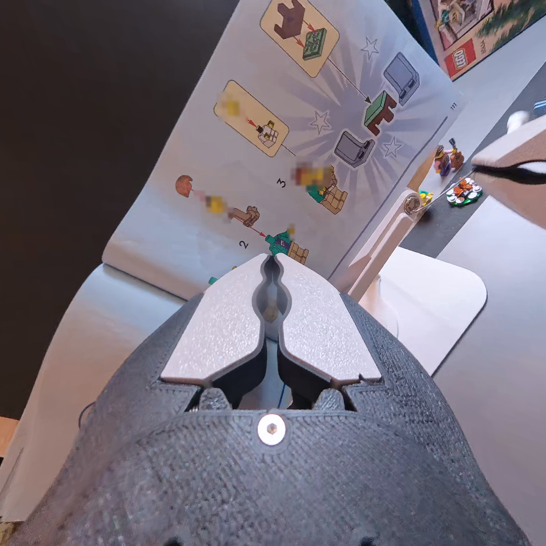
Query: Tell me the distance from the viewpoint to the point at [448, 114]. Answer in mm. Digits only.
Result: 138
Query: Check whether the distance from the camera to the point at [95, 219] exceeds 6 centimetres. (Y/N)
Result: Y
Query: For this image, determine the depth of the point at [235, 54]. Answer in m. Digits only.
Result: 0.110
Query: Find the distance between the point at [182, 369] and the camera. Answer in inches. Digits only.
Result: 2.6
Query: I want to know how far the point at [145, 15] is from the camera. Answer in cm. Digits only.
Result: 10.0
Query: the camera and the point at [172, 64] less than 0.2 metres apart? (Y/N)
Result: Y
